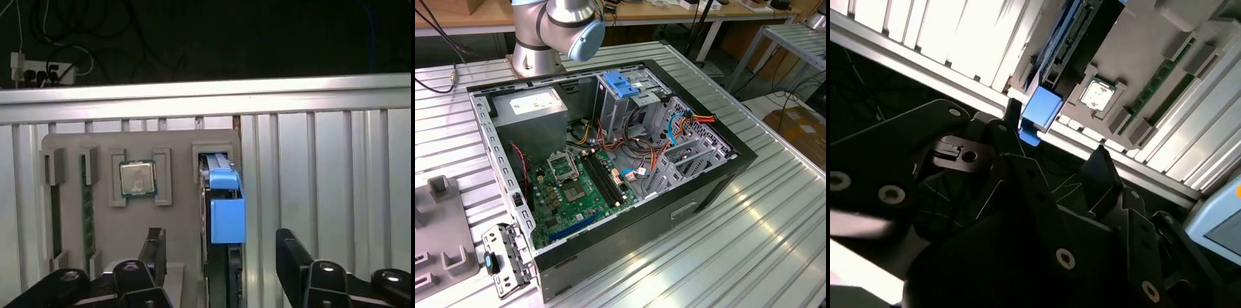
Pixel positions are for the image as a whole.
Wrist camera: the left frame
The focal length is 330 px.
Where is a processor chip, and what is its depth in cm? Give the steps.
Location: (137, 178)
Edge pixels: (136, 161), (139, 197)
Span in pixels = √((139 - 136)² + (197 - 161)²) = 36 px
True span ≈ 3.7 cm
Depth = focal length × true span / span in pixels = 330 × 3.7 / 36 = 33.9 cm
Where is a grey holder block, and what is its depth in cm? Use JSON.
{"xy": [178, 146], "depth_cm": 34.5}
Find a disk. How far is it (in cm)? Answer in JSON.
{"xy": [226, 216], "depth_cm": 19.4}
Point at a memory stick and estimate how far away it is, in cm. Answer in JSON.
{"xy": [87, 209], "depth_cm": 32.9}
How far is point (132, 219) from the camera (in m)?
0.345
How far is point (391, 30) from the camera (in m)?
1.188
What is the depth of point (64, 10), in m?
1.182
